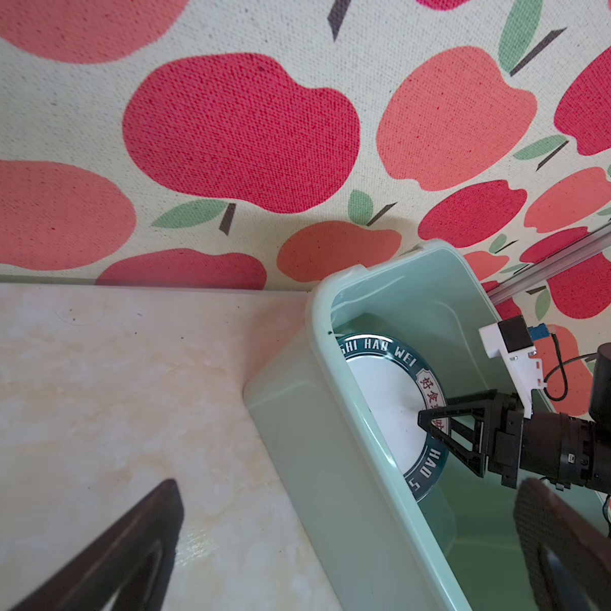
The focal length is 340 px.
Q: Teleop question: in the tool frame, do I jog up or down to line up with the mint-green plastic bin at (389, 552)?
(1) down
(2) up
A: 1
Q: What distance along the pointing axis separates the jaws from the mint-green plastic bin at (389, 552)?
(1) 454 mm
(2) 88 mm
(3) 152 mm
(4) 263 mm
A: 2
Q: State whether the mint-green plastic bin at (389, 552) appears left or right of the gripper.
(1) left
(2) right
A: 2
